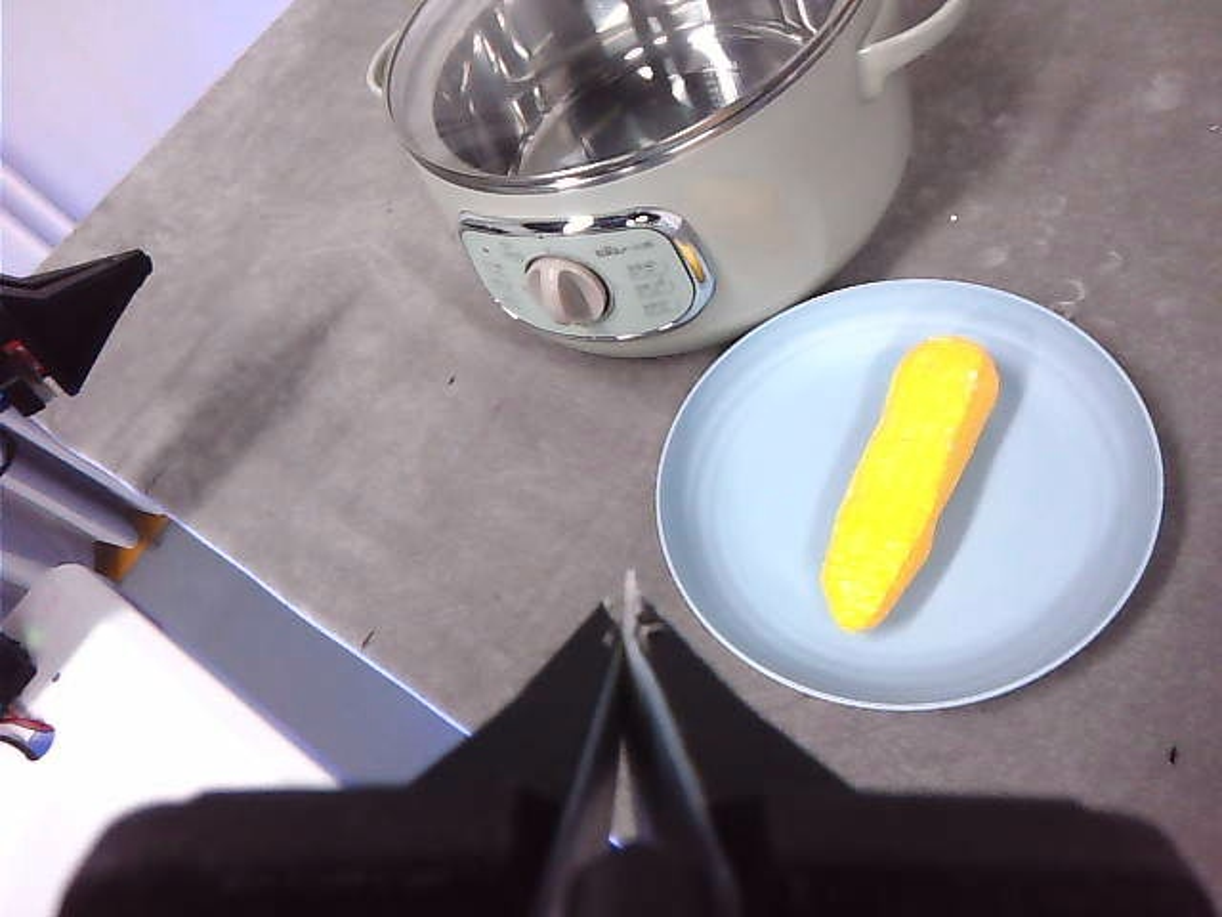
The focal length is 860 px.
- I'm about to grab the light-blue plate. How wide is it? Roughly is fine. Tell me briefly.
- Best guess: 199 mm.
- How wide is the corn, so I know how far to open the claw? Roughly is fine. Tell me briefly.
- 36 mm or so.
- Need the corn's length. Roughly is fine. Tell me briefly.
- Approximately 130 mm.
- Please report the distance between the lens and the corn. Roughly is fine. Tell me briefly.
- About 353 mm.
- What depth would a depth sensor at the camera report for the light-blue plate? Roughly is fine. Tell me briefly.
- 348 mm or so.
